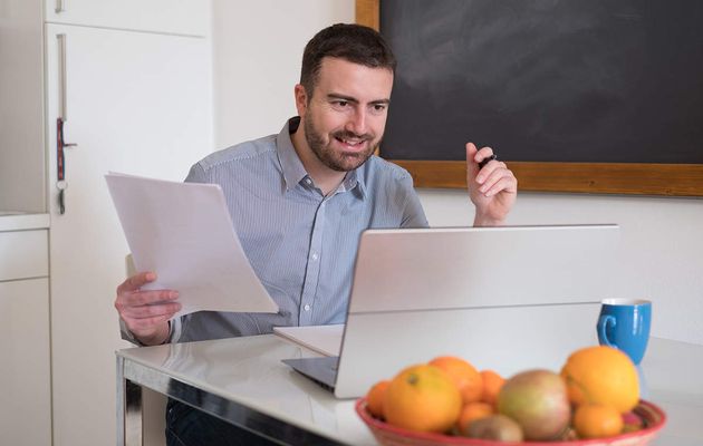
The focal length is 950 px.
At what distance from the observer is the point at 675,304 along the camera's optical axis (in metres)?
2.09

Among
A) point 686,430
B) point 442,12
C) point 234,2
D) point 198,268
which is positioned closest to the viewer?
point 686,430

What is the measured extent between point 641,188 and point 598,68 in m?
0.31

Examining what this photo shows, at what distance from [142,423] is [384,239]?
698mm

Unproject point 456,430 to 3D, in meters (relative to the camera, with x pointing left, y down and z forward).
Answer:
(-0.09, 0.19, 0.84)

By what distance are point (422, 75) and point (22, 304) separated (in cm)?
136

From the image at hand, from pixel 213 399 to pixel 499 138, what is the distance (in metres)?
1.41

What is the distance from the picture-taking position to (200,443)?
1.52 meters

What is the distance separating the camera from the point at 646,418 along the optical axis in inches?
34.9

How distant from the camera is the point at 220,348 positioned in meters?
1.51

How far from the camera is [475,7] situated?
2496 millimetres

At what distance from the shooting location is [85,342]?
297 cm

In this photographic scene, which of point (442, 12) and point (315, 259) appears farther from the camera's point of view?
point (442, 12)

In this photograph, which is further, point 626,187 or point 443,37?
point 443,37

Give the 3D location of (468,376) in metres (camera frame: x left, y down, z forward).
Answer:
(-0.11, 0.15, 0.90)

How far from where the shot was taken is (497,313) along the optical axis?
1.16 metres

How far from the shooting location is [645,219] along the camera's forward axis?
2.13m

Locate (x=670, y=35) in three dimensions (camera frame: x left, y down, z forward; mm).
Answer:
(-688, -406, 2043)

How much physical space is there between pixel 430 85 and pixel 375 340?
65.5 inches

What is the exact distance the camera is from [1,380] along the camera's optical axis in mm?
2771

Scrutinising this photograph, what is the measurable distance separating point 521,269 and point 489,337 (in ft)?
0.31

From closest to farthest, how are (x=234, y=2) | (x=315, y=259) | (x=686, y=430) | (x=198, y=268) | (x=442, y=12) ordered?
(x=686, y=430) → (x=198, y=268) → (x=315, y=259) → (x=442, y=12) → (x=234, y=2)

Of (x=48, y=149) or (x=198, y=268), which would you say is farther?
(x=48, y=149)
